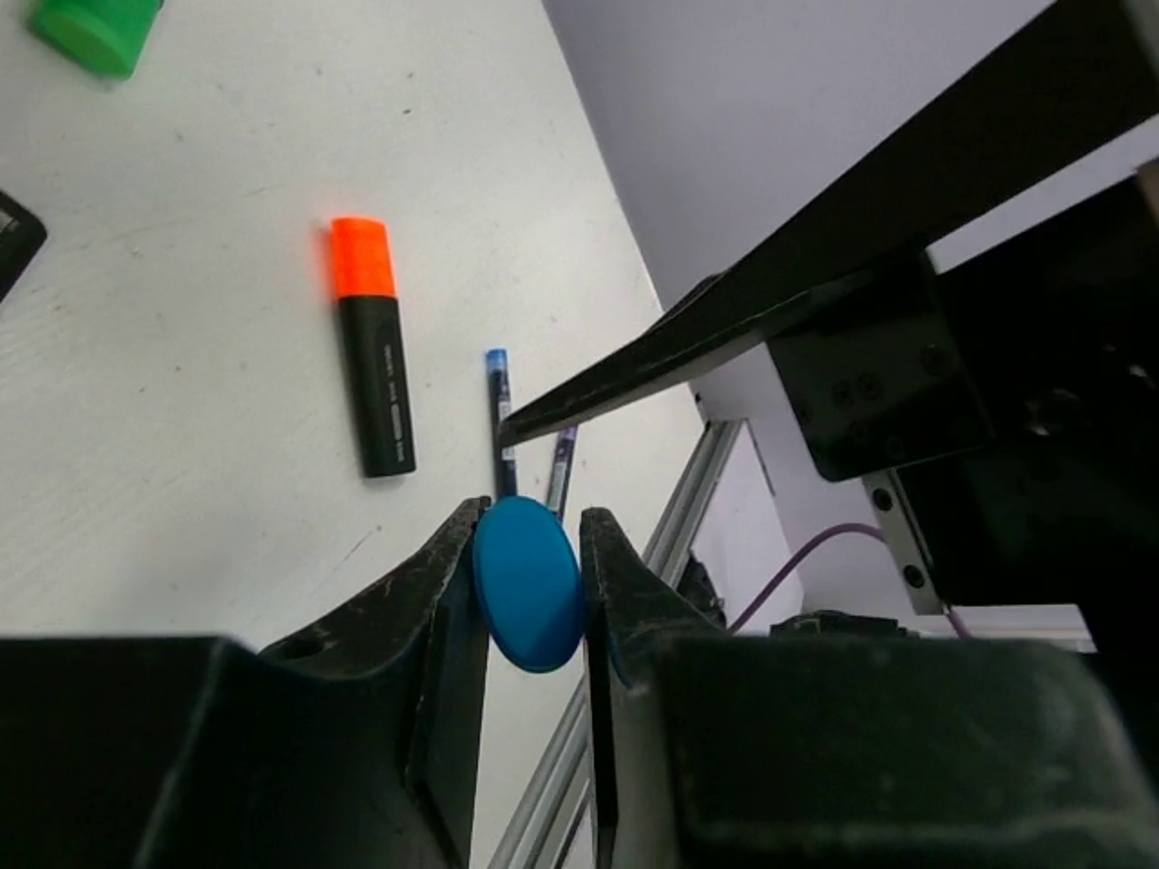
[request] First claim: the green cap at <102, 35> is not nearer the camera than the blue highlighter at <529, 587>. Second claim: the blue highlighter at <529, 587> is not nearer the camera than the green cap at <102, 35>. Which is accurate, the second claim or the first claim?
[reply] the first claim
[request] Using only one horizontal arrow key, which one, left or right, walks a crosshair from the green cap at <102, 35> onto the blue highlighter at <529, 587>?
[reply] right
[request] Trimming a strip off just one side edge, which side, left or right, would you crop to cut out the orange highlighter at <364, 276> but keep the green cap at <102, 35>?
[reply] right
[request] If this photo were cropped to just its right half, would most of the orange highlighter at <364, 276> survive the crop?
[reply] no
